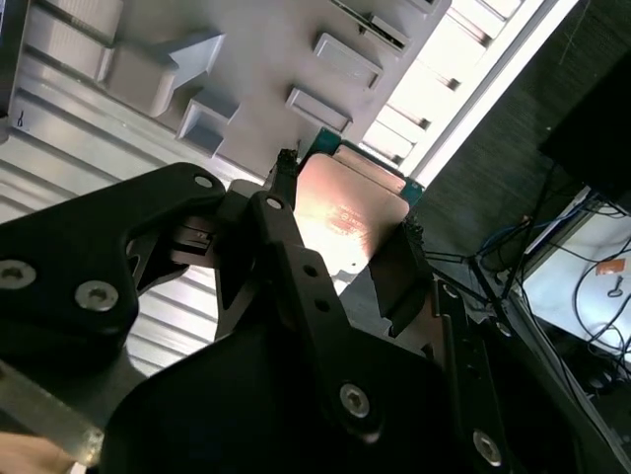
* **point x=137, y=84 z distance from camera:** 19.6 cm
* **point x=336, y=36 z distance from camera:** 30.8 cm
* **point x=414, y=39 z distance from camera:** 30.8 cm
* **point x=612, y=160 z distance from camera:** 97.8 cm
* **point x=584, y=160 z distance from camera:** 106.0 cm
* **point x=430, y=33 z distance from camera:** 30.6 cm
